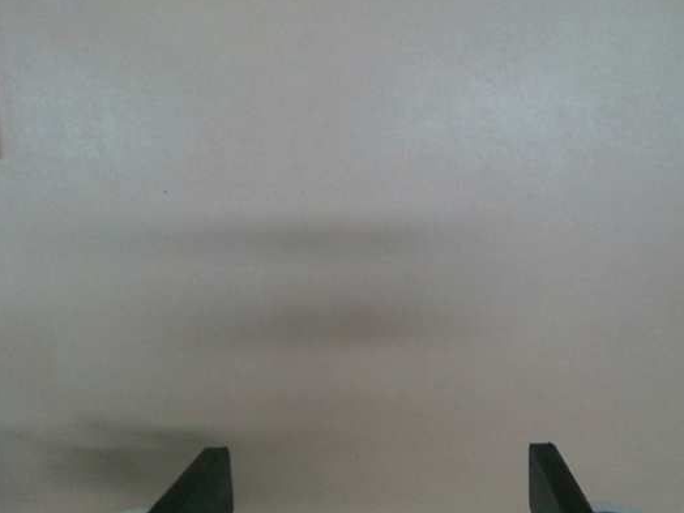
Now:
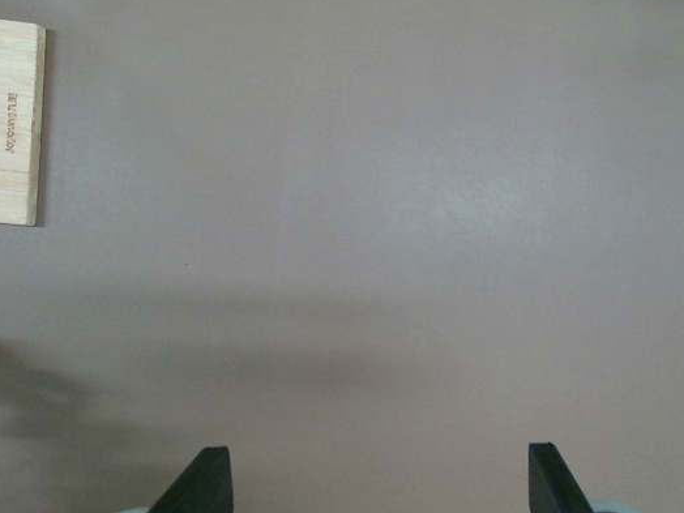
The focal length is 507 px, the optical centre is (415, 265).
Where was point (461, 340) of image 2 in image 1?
[497, 264]
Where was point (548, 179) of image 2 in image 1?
[604, 50]
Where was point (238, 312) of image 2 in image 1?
[230, 245]
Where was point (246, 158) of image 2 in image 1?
[218, 54]
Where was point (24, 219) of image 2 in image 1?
out of view
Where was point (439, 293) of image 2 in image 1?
[467, 207]
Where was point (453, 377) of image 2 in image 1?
[490, 309]
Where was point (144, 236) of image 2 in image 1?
[113, 162]
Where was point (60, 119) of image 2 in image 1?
out of view
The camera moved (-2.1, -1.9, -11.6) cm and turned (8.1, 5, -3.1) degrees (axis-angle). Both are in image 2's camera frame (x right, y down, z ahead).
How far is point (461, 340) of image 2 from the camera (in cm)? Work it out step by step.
Same point in image 1: (497, 264)
Lens distortion: small
Without the rotation = (497, 264) rotated by (-8.1, -5, 3.1) degrees = (451, 339)
Parallax in x = 451 - 461 = -10 px
Pixels from centre = 451 - 415 = 36 px
Depth = (focal length * move right - pixels from centre * move ahead) / parallax = (507 * (-2.1) - 36 * (-11.6)) / (-10) = (-1064.7 - (-417.6)) / (-10) = -647.1 / (-10) = 64.7 cm
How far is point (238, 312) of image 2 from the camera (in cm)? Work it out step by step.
Same point in image 1: (230, 245)
Lens distortion: small
Without the rotation = (230, 245) rotated by (-8.1, -5, 3.1) degrees = (177, 306)
Parallax in x = 177 - 238 = -61 px
Pixels from centre = 177 - 415 = -238 px
Depth = (focal length * move right - pixels from centre * move ahead) / parallax = (507 * (-2.1) - (-238) * (-11.6)) / (-61) = (-1064.7 - 2760.8) / (-61) = -3825.5 / (-61) = 62.7 cm
